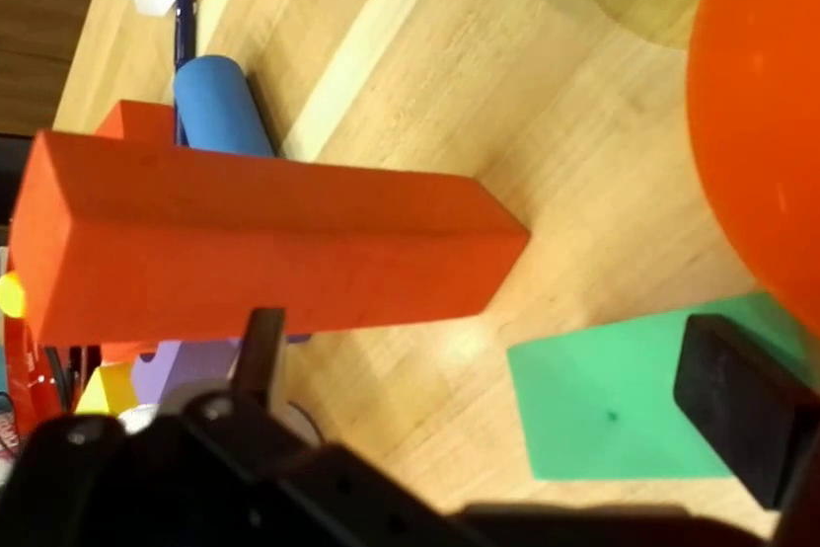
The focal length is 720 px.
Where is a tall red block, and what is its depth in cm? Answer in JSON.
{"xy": [273, 245], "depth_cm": 17.3}
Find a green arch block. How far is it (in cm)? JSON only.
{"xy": [599, 401], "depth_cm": 19.2}
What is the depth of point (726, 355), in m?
0.14
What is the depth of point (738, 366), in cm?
13.7
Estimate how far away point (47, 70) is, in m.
3.31
